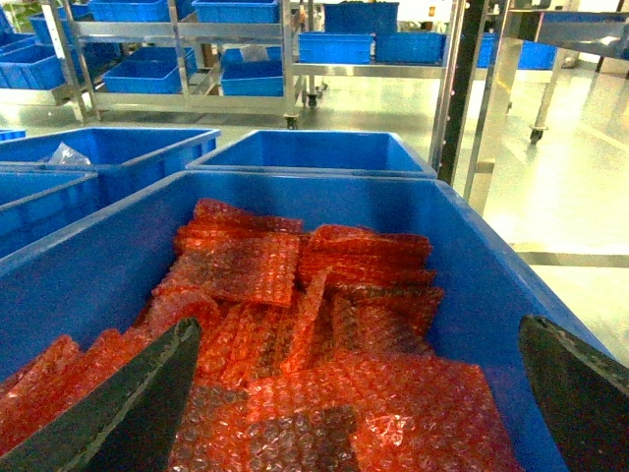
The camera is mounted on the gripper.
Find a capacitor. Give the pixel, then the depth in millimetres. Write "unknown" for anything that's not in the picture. unknown
